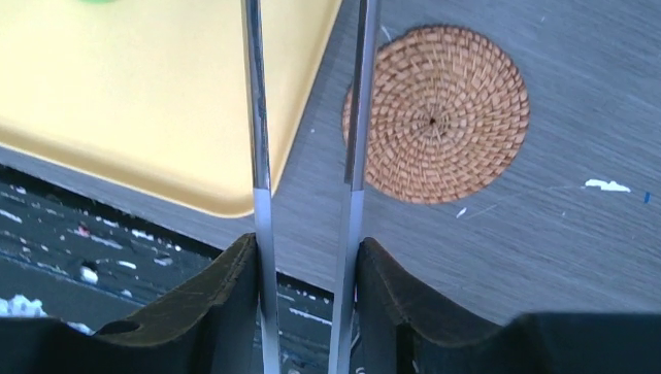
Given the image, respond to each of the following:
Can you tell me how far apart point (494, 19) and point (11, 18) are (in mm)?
271

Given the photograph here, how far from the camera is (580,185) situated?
0.932 feet

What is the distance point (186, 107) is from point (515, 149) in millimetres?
199

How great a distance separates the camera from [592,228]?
0.30 m

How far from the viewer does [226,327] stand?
0.09m

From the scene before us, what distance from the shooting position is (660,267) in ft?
1.01

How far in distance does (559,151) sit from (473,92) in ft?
0.23

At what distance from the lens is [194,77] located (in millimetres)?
260

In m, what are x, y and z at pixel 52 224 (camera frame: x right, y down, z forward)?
(-0.198, 0.026, 0.308)

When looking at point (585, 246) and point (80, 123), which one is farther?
point (585, 246)

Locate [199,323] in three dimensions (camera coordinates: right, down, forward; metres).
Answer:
(-0.022, 0.023, 0.073)

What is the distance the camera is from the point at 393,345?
73 mm

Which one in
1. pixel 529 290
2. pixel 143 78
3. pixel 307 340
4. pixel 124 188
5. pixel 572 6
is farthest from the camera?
pixel 307 340

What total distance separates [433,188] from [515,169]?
52mm

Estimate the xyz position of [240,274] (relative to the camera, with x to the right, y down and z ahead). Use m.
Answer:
(-0.021, 0.021, 0.105)

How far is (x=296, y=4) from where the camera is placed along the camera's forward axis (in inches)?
9.48

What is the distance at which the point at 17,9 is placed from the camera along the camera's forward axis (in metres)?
0.24

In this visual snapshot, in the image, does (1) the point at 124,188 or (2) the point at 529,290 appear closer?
(1) the point at 124,188

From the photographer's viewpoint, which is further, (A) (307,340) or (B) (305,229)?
(A) (307,340)

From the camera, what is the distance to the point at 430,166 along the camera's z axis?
275 mm

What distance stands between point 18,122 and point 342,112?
0.21m

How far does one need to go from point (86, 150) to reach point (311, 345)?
21.6 centimetres

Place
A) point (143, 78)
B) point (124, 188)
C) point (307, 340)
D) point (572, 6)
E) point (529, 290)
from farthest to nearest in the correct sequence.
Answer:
1. point (307, 340)
2. point (529, 290)
3. point (124, 188)
4. point (143, 78)
5. point (572, 6)
